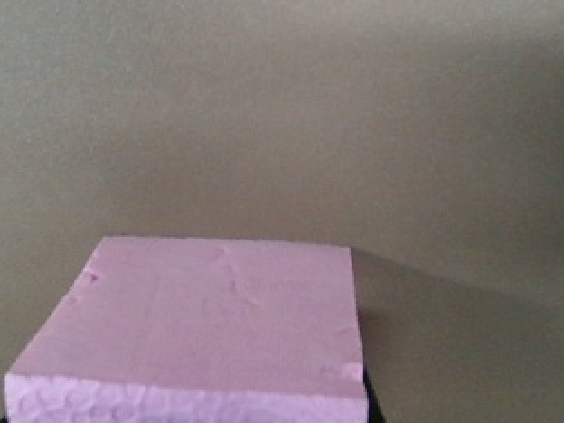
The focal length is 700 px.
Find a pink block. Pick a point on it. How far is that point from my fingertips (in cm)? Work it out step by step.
Where the fingertips would meet: pixel (209, 408), depth ~ 16.4 cm
Pink block: pixel (188, 402), depth ~ 11.0 cm
Forward = object depth - fingertip depth = 11.0 - 16.4 = -5.4 cm
Right of the fingertips ~ 0.0 cm
Down from the fingertips ~ -2.2 cm
Distance = sqrt(forward**2 + right**2 + down**2) = sqrt((-5.4)**2 + 0.0**2 + (-2.2)**2) = 5.8 cm
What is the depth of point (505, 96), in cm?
15.3
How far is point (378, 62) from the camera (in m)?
0.153
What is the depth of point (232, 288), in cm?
14.4
